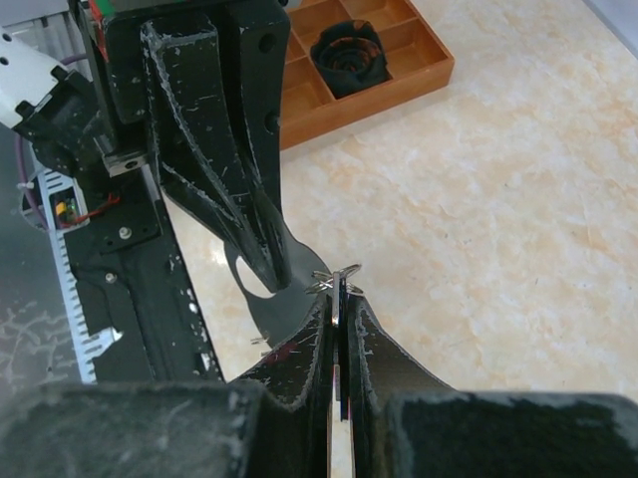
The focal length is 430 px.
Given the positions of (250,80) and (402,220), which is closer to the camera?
(250,80)

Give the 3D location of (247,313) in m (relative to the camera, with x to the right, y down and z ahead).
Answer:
(-0.077, 0.082, 0.481)

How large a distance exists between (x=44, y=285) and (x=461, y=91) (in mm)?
574

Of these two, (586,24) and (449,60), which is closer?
(449,60)

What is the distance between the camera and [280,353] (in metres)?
0.093

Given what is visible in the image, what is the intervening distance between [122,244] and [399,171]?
341 mm

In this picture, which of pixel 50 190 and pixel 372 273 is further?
pixel 50 190

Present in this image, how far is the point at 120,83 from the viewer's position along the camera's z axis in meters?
0.156

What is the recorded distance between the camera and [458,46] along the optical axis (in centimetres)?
62.5

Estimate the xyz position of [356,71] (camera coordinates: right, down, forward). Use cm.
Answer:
(4.9, -21.6, 55.2)

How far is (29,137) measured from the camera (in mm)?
427

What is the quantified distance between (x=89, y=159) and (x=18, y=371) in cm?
22.9

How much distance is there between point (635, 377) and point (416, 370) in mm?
493

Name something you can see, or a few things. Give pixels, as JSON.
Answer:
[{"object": "plate", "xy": [296, 271]}]

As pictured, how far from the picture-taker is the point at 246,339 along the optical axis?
0.470 m

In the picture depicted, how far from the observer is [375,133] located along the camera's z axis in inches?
22.35

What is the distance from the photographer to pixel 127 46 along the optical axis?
0.471ft

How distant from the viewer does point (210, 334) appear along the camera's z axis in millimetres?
474
